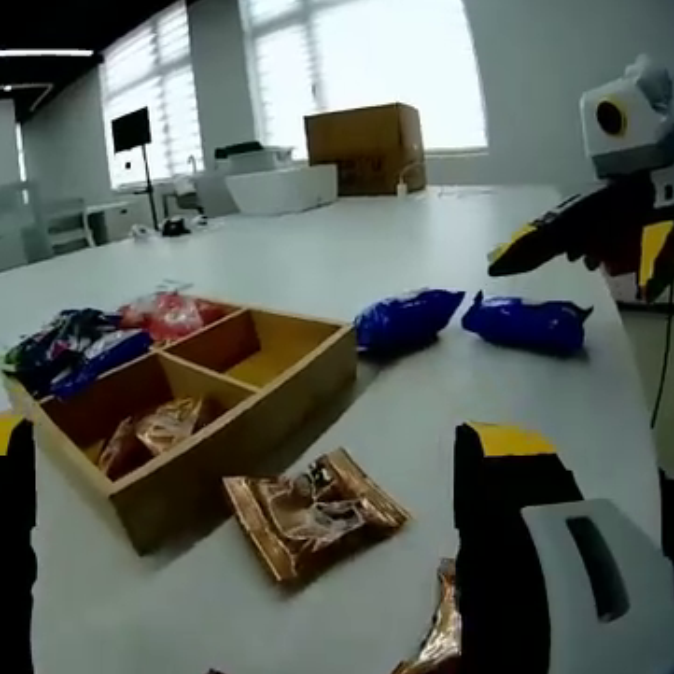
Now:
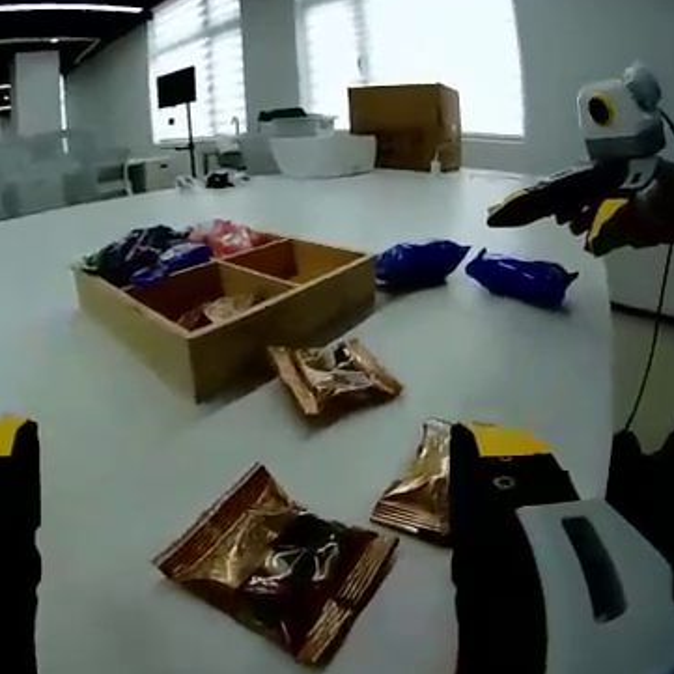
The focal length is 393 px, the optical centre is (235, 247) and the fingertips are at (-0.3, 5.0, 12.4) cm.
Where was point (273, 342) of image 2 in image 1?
[229, 471]
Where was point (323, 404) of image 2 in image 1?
[301, 562]
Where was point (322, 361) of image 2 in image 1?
[295, 491]
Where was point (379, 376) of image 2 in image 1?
[374, 500]
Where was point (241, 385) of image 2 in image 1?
[195, 527]
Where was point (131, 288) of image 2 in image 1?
[50, 400]
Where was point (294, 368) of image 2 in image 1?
[259, 510]
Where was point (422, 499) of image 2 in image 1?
out of view
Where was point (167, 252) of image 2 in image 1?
[95, 346]
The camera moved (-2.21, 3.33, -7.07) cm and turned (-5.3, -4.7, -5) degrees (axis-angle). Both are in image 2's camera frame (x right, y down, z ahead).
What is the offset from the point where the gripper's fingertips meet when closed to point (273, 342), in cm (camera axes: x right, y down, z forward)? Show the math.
In image 1: (229, 471)
Lens distortion: too large to triangulate
Estimated depth ~ 26.4 cm
Right of the camera ~ 2.6 cm
Down from the camera ~ 6.6 cm
From the fingertips = (right, down, depth) - fingertips = (2.6, 6.6, 26.4) - (-0.3, 5.0, 12.4) = (2.9, 1.6, 14.0) cm
Between the fingers? no
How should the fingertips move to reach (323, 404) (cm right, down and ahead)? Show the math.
In image 1: (301, 562)
Lens distortion: too large to triangulate
Estimated depth ~ 20.2 cm
Right of the camera ~ 4.9 cm
Down from the camera ~ 8.7 cm
From the fingertips = (right, down, depth) - fingertips = (4.9, 8.7, 20.2) - (-0.3, 5.0, 12.4) = (5.2, 3.7, 7.8) cm
Between the fingers? no
